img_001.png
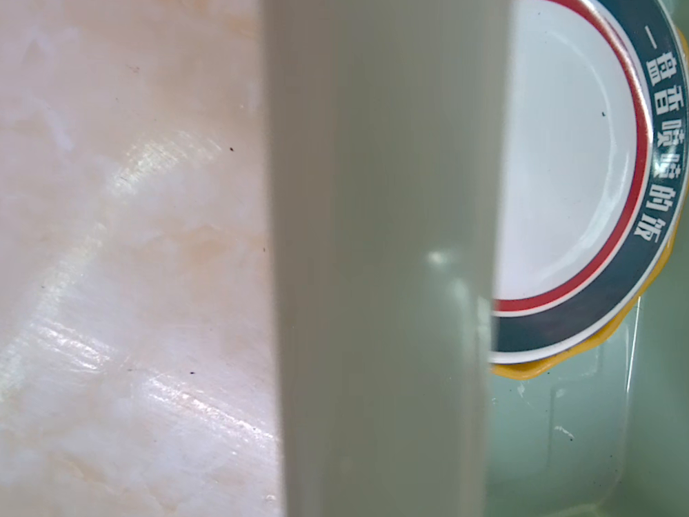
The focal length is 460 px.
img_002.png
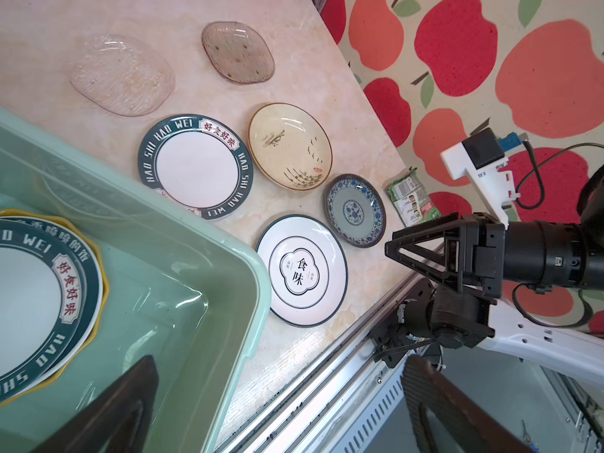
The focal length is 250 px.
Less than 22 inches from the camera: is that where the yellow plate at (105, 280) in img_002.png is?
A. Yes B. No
A
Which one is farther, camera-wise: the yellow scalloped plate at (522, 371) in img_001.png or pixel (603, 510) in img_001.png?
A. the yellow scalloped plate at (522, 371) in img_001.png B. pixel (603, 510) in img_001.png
B
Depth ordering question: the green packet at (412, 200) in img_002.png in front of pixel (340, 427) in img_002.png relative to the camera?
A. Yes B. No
B
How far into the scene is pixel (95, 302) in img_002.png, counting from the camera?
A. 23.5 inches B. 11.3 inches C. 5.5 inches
B
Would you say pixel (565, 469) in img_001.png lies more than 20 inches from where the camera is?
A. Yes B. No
B
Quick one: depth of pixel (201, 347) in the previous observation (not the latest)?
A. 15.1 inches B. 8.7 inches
B
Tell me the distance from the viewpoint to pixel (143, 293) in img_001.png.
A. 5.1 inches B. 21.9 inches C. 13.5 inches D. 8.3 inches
D
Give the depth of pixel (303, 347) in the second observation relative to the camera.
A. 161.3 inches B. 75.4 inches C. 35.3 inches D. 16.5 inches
D
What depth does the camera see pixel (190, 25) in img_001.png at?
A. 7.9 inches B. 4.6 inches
A
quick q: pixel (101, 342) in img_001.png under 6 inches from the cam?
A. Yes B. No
B
